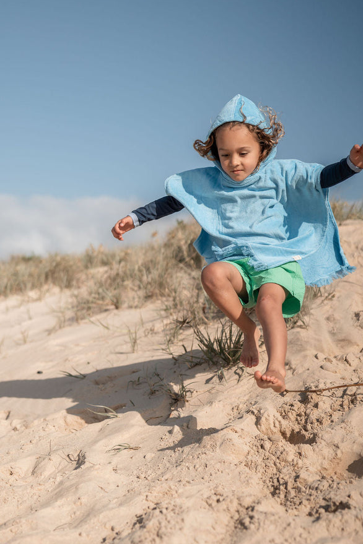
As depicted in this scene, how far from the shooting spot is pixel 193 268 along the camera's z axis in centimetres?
535

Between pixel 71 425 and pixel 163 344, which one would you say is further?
pixel 163 344

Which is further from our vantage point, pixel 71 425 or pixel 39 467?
pixel 71 425

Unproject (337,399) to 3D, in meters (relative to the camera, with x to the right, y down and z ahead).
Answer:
(0.77, 0.63, 2.39)

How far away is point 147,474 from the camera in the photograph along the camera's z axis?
81.7 inches

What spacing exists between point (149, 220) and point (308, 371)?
4.23 feet

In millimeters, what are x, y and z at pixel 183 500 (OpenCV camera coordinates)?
(5, 830, 1751)

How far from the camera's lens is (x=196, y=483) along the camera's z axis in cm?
189

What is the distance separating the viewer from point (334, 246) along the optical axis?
2.93m

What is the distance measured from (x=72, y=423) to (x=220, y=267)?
1.37m

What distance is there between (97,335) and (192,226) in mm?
2490

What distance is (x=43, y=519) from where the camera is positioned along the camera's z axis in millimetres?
1822

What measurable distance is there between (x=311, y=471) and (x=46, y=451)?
1.39 m

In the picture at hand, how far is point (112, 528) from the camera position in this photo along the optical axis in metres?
1.70

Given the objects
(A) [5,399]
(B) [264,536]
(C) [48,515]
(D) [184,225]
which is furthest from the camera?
(D) [184,225]

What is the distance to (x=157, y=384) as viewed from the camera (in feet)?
10.1

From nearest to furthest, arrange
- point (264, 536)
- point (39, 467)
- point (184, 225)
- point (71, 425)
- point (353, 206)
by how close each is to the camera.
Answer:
point (264, 536) < point (39, 467) < point (71, 425) < point (353, 206) < point (184, 225)

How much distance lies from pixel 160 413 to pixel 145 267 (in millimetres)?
3054

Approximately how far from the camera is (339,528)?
5.04ft

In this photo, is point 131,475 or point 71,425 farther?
point 71,425

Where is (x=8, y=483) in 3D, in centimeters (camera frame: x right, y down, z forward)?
(-81, 99, 225)

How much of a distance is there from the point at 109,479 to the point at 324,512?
3.01 ft

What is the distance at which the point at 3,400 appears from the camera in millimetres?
3496
